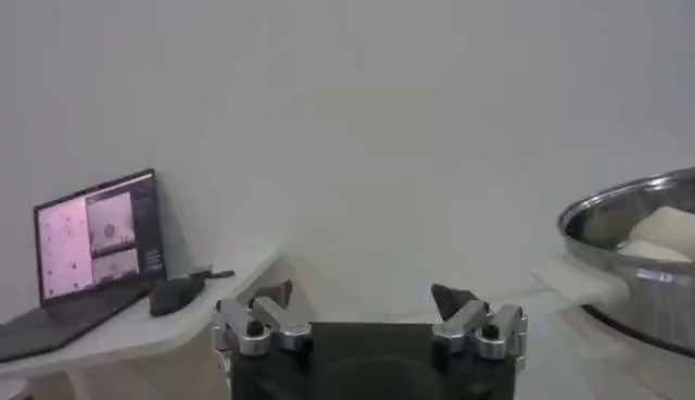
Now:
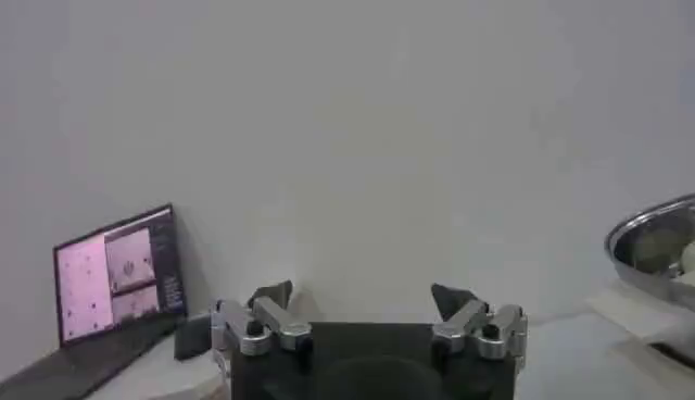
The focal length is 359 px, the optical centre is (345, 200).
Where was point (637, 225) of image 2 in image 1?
[591, 205]
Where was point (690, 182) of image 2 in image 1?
[651, 170]
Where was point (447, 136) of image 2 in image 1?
[427, 114]
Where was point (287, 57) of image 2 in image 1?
[273, 25]
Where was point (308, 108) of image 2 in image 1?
[293, 79]
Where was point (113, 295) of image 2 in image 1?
[94, 256]
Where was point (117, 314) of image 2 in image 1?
[98, 275]
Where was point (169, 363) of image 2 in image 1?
[144, 319]
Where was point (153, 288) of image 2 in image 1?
[133, 251]
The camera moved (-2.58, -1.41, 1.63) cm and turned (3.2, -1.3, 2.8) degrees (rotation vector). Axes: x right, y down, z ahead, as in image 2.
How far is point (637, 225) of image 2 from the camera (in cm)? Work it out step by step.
Match in image 1: (591, 205)
Lens distortion: small
Corrected for the turn = (591, 205) rotated by (-3.2, 1.3, -2.8) degrees = (604, 213)
Shift in x = 604 - 637 = -33 px
Pixels from centre = 604 - 345 = 259 px
Depth = (focal length · move right - pixels from centre · move ahead) / shift = (359 · (-2.58) - 259 · 1.63) / (-33) = (-926.22 - 422.17) / (-33) = -1348.39 / (-33) = 40.9 cm
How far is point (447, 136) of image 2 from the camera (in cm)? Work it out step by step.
Match in image 1: (427, 114)
Lens distortion: small
Corrected for the turn = (427, 114) rotated by (-3.2, 1.3, -2.8) degrees = (431, 130)
Shift in x = 431 - 447 = -16 px
Pixels from centre = 431 - 345 = 86 px
Depth = (focal length · move right - pixels from centre · move ahead) / shift = (359 · (-2.58) - 86 · 1.63) / (-16) = (-926.22 - 140.18) / (-16) = -1066.4 / (-16) = 66.7 cm
